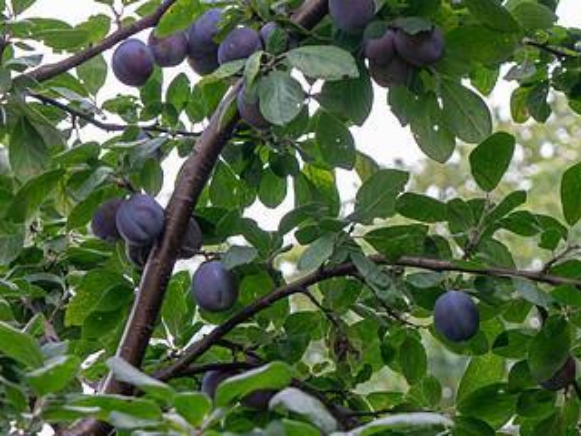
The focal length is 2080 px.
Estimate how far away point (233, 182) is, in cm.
199.4
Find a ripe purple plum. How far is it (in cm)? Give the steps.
Location: (140, 220)
Opposite edges: (138, 246), (142, 195)
Span in pixels = √((142 - 138)² + (246 - 195)²) = 51 px
Physical span ≈ 4.4 cm
Distance = focal length × physical span / span in pixels = 2080 × 4.4 / 51 = 179.5 cm
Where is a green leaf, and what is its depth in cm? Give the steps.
Location: (253, 382)
Opposite edges: (216, 396), (289, 369)
Span in pixels = √((289 - 216)² + (396 - 369)²) = 78 px
Physical span ≈ 5.2 cm
Distance = focal length × physical span / span in pixels = 2080 × 5.2 / 78 = 138.7 cm
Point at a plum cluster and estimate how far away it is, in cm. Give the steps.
Location: (187, 48)
Opposite edges: (111, 66), (275, 28)
Span in pixels = √((275 - 111)² + (66 - 28)²) = 168 px
Physical span ≈ 15.6 cm
Distance = focal length × physical span / span in pixels = 2080 × 15.6 / 168 = 193.1 cm
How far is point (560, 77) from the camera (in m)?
2.049
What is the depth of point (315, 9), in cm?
181.5
